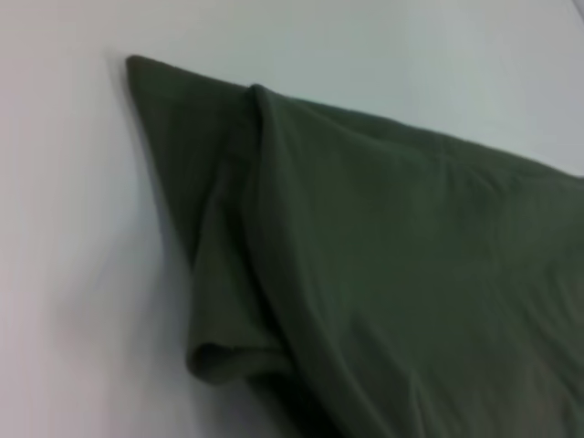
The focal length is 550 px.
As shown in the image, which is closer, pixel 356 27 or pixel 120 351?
pixel 120 351

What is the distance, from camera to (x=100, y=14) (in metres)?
0.27

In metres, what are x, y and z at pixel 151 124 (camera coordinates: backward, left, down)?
(-0.256, 0.062, -0.045)

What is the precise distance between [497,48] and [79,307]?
54.5 cm

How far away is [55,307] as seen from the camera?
0.20m

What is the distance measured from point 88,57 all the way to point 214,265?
0.11 m

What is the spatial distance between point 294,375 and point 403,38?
1.083 ft

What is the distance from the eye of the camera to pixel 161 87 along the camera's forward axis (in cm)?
26.9

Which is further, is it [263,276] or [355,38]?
[355,38]

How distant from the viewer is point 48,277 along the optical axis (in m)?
0.20

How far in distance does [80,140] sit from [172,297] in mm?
75

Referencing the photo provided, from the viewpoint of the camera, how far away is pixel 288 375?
235 millimetres

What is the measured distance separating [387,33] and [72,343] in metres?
0.36

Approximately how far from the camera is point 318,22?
1.280 feet

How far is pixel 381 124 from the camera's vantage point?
1.249 ft

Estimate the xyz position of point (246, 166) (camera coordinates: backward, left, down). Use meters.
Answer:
(-0.276, 0.019, -0.028)

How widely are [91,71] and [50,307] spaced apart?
112mm

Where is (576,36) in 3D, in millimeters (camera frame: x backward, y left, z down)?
(-845, -437, -279)

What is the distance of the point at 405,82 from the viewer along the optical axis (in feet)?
1.42

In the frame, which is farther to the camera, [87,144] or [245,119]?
[245,119]

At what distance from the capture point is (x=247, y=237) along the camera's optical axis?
0.26 metres

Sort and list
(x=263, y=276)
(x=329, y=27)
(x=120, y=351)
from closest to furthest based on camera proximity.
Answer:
(x=120, y=351) → (x=263, y=276) → (x=329, y=27)

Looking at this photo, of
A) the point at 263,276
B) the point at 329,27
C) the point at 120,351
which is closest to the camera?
the point at 120,351
